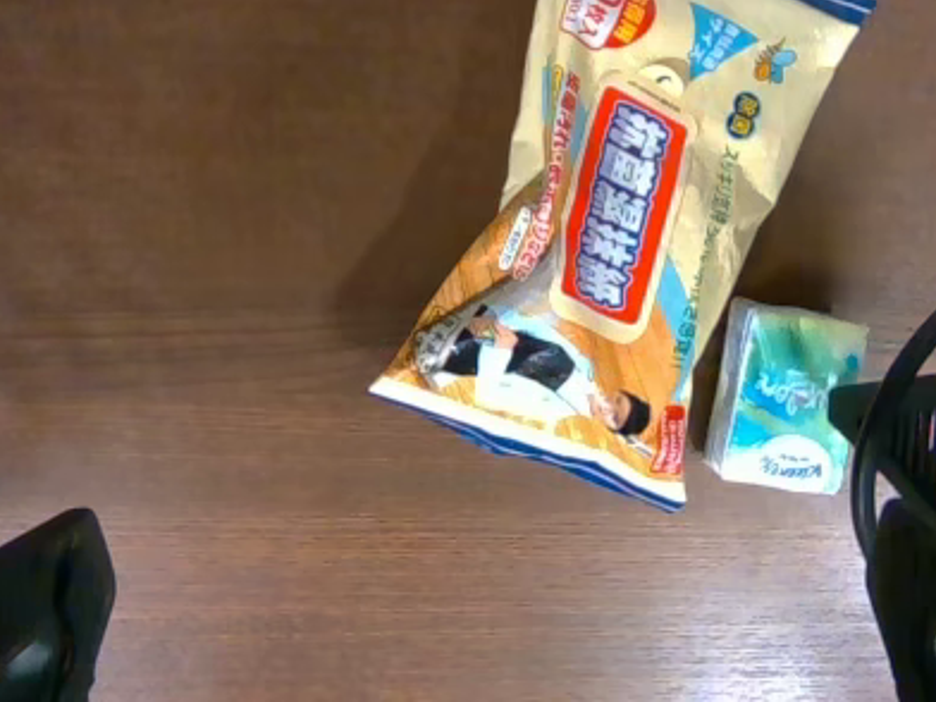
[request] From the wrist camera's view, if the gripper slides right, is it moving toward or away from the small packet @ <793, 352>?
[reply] toward
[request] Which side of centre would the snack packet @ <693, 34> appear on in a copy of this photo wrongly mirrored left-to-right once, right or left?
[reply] left
